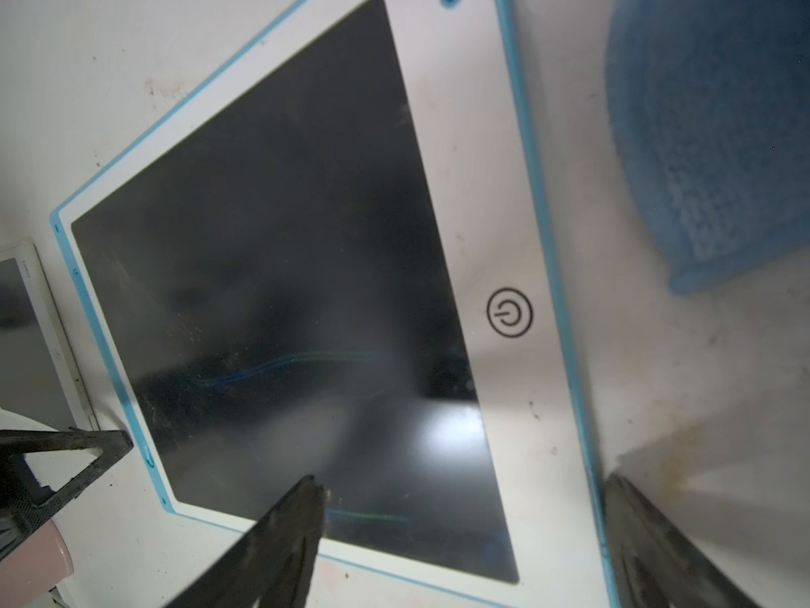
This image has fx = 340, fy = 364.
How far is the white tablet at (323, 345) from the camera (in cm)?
12.0
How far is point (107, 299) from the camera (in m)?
0.19
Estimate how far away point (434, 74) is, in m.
0.09
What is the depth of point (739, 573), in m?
0.09
